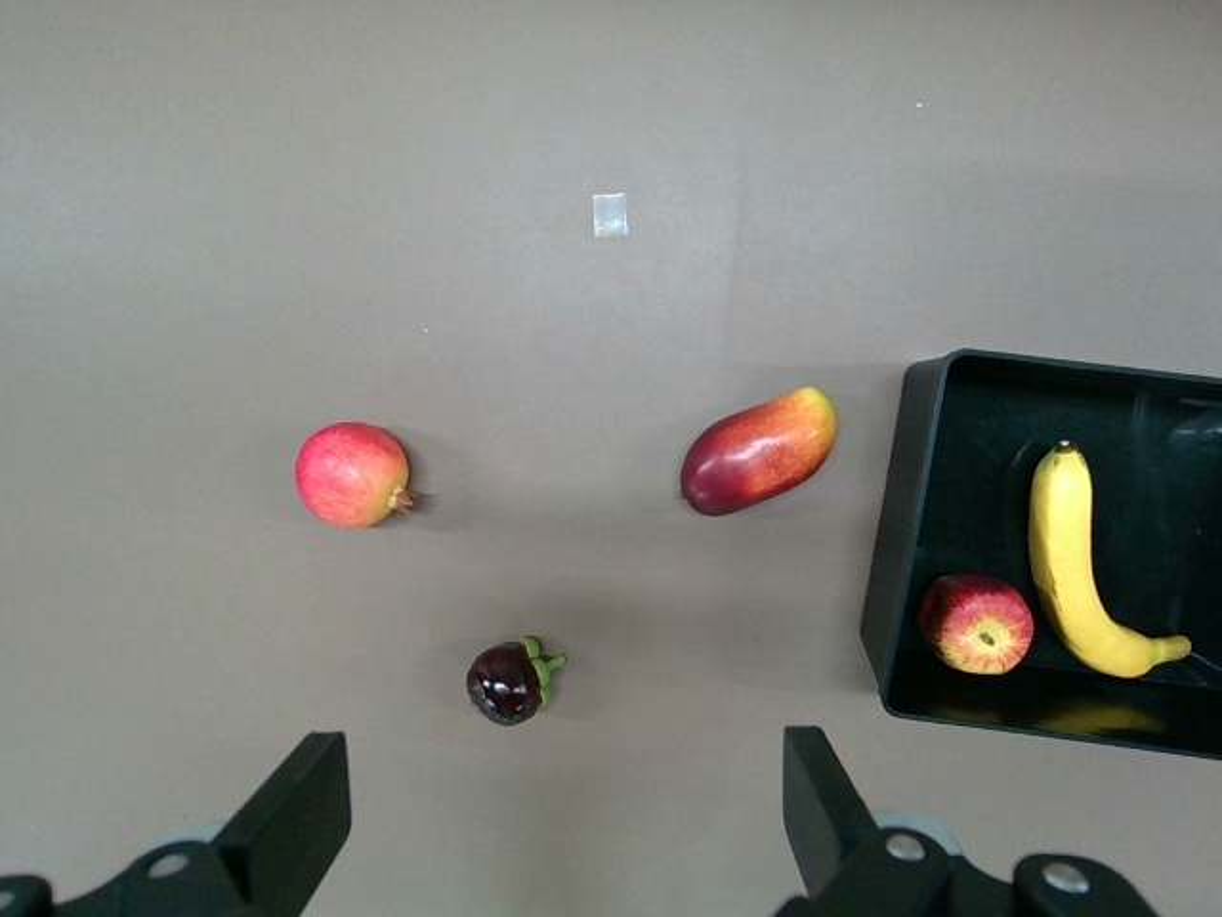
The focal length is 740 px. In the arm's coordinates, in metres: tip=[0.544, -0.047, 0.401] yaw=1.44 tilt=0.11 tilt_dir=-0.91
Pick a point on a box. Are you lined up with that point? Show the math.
Box: pixel (902, 556)
Where the gripper would land: (646, 459)
Gap right in the picture ≈ 0.172 m
Gap up in the picture ≈ -0.054 m
Picture right, in the arm's axes = (cos(yaw), sin(yaw)) = (cos(1.44), sin(1.44)) = (0.130, 0.991)
Picture up, in the arm's axes = (-sin(yaw), cos(yaw)) = (-0.991, 0.130)
Move = gap right × picture right + gap up × picture up = 0.172 × (0.130, 0.991) + (-0.054) × (-0.991, 0.130) = (0.076, 0.163) m
New position = tip + move = (0.544, -0.047) + (0.076, 0.163) = (0.620, 0.116) m
Length of the move = √(0.076² + 0.163²) = 0.180 m
Lined up (within 0.02 m)? 0.180 ≥ 0.02, so no
